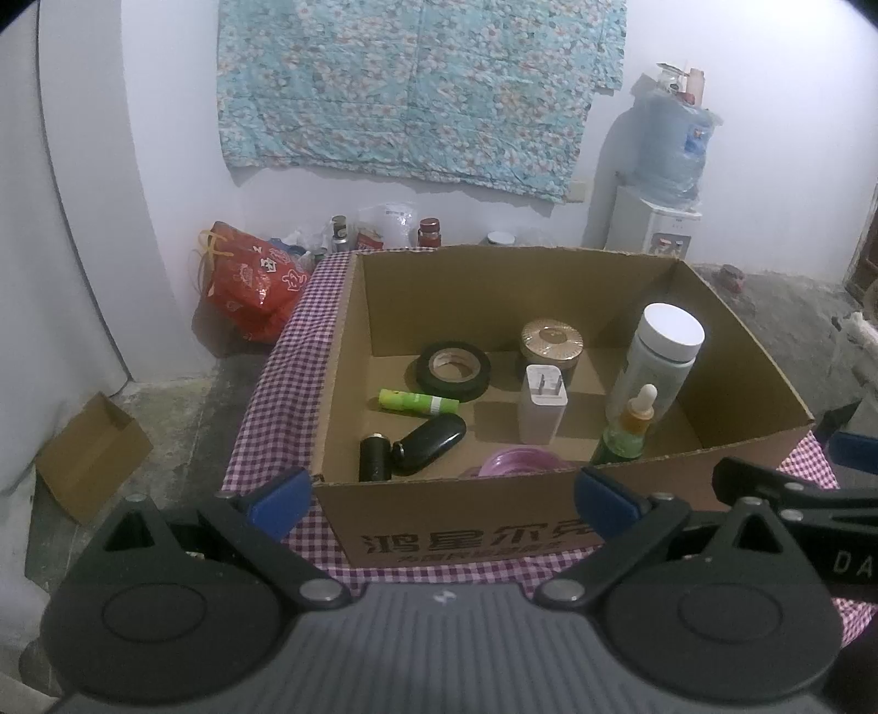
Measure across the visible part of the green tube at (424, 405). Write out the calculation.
Actual size ≈ 7.0 cm
Edges: (376, 399), (457, 410)
Size in the image = sqrt((457 - 376)^2 + (410 - 399)^2) = 82 px
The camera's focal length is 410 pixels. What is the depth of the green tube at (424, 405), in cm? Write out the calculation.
Depth = focal length * actual size / size in the image = 410 * 7.0 / 82 = 35.0 cm
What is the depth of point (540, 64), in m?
1.038
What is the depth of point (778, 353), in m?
1.253
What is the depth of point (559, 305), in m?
0.398
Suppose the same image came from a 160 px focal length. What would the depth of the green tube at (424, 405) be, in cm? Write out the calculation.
Depth = focal length * actual size / size in the image = 160 * 7.0 / 82 = 13.7 cm
